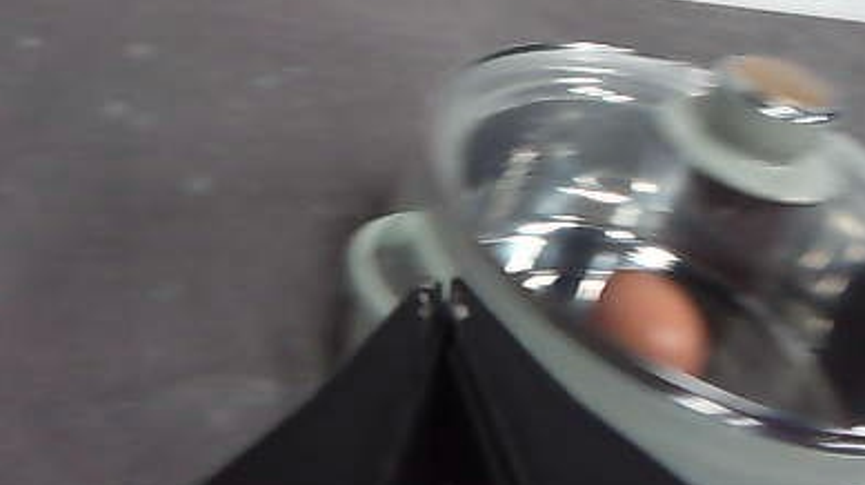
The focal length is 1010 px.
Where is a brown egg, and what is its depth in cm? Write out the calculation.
Position in the image: (643, 312)
Opposite edges: (603, 292), (709, 345)
Size in the image = sqrt((709 - 603)**2 + (345 - 292)**2) = 119 px
Physical size ~ 4.8 cm
Depth = focal length * physical size / size in the image = 1010 * 4.8 / 119 = 40.7 cm
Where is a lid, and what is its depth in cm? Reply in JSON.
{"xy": [739, 196], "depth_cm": 36.0}
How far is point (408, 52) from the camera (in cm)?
74.8
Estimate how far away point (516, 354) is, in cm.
10.7
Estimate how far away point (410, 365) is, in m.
0.104
